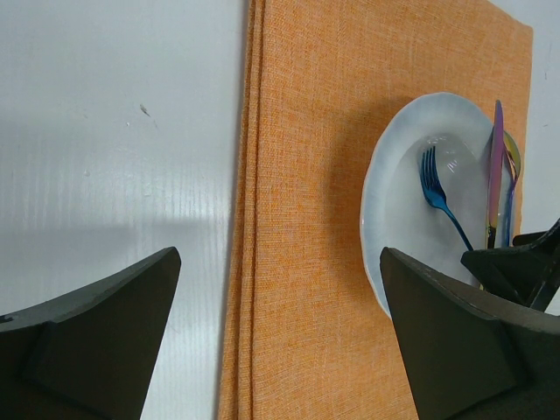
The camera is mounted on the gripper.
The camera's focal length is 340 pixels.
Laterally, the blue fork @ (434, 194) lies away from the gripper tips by 145 millimetres right.
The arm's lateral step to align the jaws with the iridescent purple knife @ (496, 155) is 201 millimetres right.
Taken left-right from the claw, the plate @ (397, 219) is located 104 millimetres right.
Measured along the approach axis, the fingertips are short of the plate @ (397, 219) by 109 millimetres.
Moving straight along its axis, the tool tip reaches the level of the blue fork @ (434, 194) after 138 millimetres.
